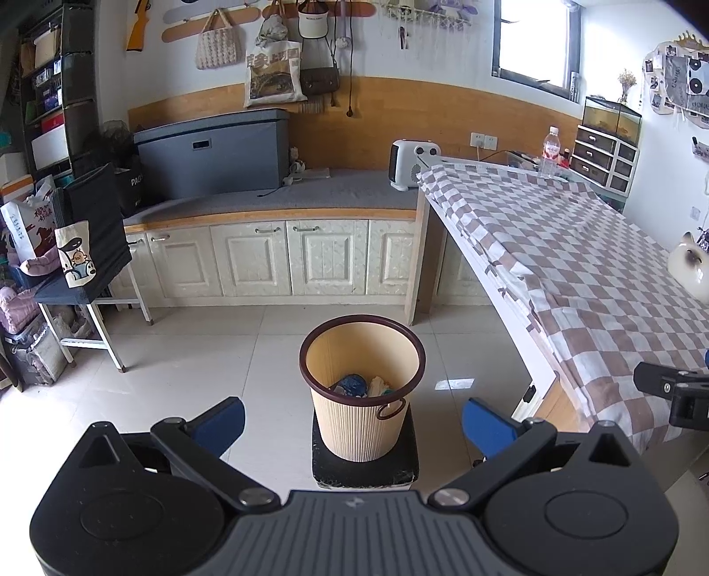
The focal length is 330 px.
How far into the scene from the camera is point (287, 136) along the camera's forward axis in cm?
146.2

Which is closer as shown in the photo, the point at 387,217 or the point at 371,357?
the point at 371,357

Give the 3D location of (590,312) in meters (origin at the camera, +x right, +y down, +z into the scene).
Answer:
(0.313, -0.015, 0.359)

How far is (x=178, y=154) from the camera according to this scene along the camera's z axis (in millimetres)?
1234

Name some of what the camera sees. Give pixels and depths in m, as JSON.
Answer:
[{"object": "trash bin", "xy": [362, 385], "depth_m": 0.779}]

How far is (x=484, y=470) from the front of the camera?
7.1 centimetres

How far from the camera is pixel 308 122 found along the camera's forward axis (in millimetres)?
1500

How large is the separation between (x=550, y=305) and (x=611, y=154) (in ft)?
4.77

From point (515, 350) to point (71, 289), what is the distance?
1864 millimetres

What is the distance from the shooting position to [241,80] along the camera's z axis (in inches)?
52.07

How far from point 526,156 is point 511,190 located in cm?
106.5

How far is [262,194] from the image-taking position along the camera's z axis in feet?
4.44

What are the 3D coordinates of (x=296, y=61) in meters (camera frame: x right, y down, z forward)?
(-0.284, -1.282, 1.219)

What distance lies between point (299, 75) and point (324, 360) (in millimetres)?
1416

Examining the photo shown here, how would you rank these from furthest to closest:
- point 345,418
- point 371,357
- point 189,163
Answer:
point 189,163 > point 371,357 > point 345,418

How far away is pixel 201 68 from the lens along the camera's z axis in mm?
1225

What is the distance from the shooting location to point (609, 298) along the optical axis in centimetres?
39.5

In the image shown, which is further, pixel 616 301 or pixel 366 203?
pixel 366 203
